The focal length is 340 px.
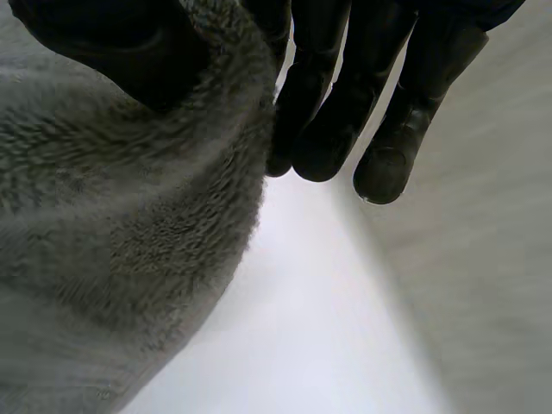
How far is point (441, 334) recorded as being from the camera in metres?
0.587

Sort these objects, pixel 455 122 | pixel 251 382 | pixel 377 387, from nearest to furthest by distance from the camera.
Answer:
pixel 251 382 < pixel 377 387 < pixel 455 122

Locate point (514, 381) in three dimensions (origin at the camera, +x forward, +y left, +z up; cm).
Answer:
(52.3, -37.5, -27.6)

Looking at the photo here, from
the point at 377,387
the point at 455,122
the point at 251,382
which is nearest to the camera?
the point at 251,382

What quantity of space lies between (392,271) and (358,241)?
8.7cm

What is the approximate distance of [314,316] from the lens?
44.5 cm

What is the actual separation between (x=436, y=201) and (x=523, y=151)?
14.4 cm

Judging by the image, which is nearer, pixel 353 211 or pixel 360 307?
pixel 360 307

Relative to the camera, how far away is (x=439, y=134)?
1.913 ft

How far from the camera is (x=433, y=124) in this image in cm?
58.9

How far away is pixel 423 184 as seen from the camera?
1.970ft

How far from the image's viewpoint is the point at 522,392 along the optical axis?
0.518 meters

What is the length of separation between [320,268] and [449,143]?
0.311 metres

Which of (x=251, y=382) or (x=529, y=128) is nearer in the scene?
(x=251, y=382)

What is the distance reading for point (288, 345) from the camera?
1.270 ft

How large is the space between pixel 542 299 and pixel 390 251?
233mm

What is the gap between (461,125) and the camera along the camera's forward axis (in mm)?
561

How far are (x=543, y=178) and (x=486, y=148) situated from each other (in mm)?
88

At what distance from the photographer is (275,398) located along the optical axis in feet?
1.105

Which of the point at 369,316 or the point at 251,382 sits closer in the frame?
the point at 251,382

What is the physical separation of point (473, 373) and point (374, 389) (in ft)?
0.733

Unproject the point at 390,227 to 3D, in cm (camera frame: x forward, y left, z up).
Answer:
(63.9, -22.1, -4.4)

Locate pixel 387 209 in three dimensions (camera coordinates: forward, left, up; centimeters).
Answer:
(64.1, -21.6, -0.9)
